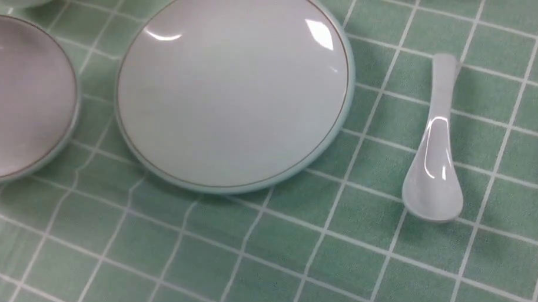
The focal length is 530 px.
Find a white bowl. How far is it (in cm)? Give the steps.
Location: (234, 91)
Opposite edges: (117, 96), (352, 96)
Apparent size = 352 - 117 = 235 px
Physical size ~ 17.8 cm
Distance = focal length * physical size / apparent size = 530 * 17.8 / 235 = 40.1 cm
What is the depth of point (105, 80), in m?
0.434
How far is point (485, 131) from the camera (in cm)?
38.5
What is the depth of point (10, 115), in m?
0.423
